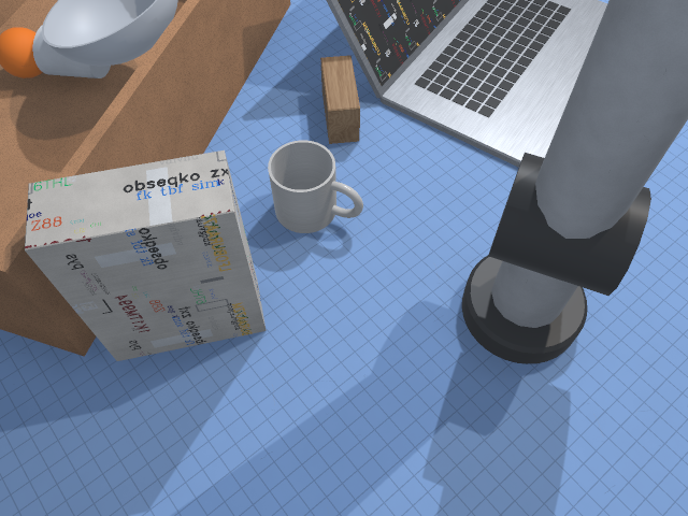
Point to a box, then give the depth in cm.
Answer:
(148, 254), 48.1 cm

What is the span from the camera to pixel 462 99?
0.80m

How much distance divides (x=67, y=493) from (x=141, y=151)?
33.5 centimetres

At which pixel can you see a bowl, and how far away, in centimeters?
(103, 20), 80.2 centimeters

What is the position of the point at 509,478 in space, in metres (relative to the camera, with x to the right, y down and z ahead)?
(0.151, 0.202, 0.559)

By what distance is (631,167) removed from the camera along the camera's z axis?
39.4 centimetres

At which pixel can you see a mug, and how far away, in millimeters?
(303, 174), 723 millimeters

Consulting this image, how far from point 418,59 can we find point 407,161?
17.5cm

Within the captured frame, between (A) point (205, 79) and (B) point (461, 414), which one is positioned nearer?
(B) point (461, 414)

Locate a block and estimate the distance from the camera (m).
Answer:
(340,99), 0.735 m

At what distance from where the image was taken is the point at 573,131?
0.40 metres

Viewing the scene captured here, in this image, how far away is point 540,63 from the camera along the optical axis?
0.84 metres

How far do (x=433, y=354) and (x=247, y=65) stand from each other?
0.47 meters

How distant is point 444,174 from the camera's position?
0.75 m

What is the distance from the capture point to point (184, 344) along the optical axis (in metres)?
0.62

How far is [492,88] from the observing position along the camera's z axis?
80.9 cm

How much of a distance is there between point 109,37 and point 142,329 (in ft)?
1.10

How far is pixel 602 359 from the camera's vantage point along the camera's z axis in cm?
62.0

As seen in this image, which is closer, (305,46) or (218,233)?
(218,233)

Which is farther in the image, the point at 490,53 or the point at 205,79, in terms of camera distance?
the point at 490,53

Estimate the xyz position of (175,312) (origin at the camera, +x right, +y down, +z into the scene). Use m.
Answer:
(-0.156, 0.050, 0.565)
